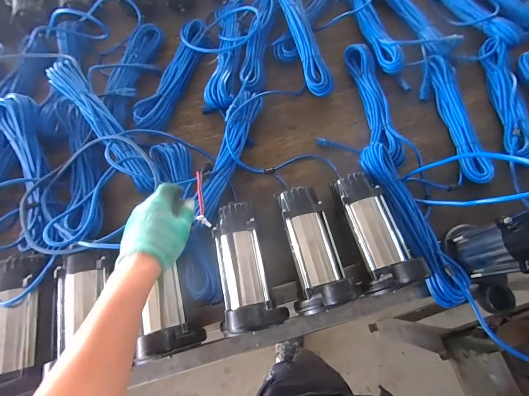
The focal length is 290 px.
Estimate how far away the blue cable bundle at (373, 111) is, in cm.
73.0
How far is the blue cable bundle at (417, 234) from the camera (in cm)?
59.9
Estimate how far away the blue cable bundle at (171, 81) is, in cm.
75.5
